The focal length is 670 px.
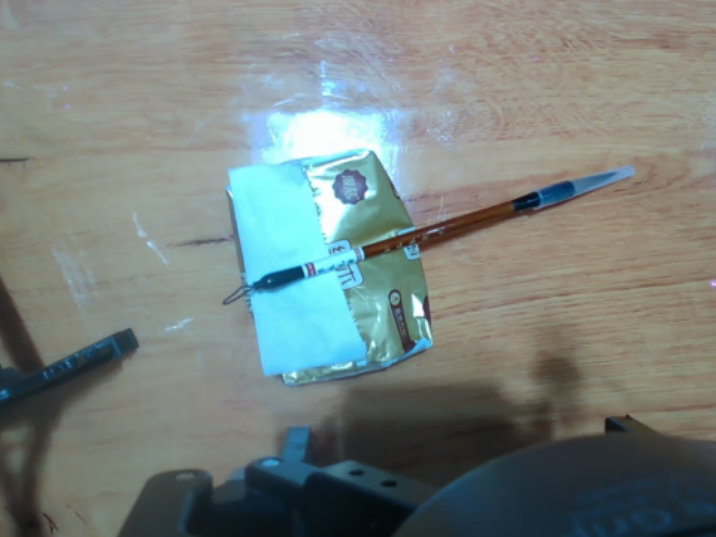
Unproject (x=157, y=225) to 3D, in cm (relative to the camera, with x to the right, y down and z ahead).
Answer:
(-12.7, -2.7, 42.3)

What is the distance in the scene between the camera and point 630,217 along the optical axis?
0.430m

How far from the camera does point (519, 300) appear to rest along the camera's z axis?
429 millimetres

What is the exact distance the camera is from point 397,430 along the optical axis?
16.92 inches

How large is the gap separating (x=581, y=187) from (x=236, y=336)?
23.2 cm

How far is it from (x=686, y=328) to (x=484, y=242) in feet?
0.455

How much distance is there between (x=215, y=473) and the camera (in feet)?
1.396

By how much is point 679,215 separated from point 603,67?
0.341 ft

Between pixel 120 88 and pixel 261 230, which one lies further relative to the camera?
pixel 120 88

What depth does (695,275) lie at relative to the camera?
0.432 metres

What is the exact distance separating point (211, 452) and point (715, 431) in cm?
32.0

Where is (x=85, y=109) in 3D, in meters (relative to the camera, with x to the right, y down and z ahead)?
(-0.170, -0.099, 0.420)

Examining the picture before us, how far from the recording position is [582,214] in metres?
0.429

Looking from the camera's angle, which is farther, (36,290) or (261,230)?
(36,290)

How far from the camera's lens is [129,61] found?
42.0 centimetres

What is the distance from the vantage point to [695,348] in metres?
0.433

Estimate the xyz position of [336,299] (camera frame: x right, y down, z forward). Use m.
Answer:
(-0.012, 0.017, 0.368)

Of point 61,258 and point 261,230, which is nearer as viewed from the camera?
point 261,230

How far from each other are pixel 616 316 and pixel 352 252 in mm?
180

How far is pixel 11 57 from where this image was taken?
41.8 centimetres

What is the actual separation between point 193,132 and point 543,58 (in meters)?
0.224
